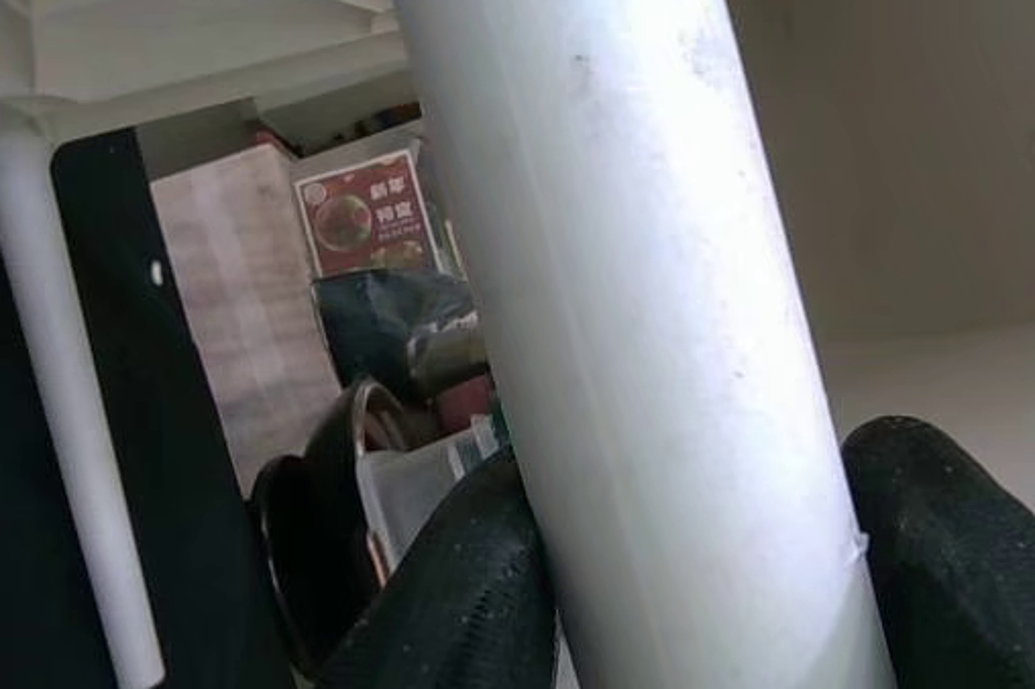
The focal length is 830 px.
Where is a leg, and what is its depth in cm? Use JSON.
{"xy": [589, 188], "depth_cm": 6.7}
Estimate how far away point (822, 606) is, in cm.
7.1
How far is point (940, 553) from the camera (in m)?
0.066
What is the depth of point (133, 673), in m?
0.505
